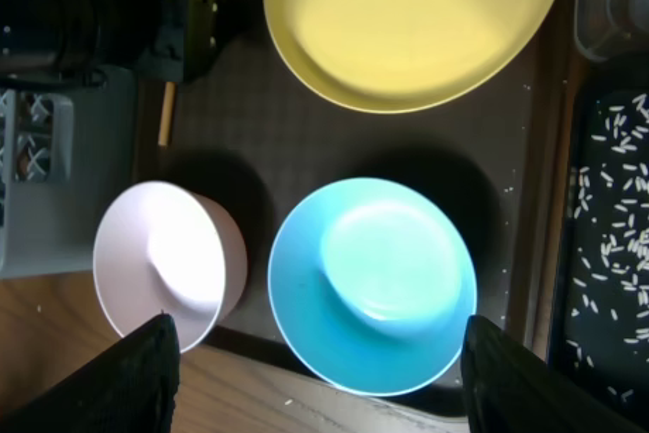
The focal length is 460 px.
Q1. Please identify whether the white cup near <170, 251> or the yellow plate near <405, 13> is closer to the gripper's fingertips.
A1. the yellow plate

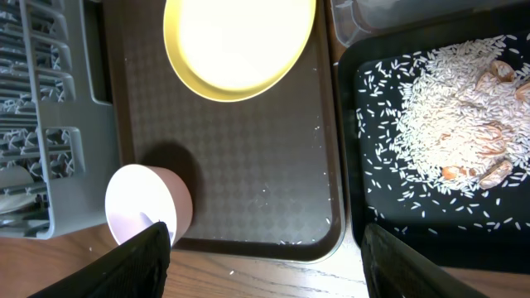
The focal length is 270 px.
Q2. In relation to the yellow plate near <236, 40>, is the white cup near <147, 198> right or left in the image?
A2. left

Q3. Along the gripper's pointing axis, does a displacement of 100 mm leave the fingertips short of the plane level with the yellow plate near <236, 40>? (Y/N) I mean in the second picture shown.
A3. Y

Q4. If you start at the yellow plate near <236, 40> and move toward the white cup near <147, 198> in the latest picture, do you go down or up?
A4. down

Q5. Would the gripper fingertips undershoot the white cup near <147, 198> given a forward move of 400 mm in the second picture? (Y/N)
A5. N

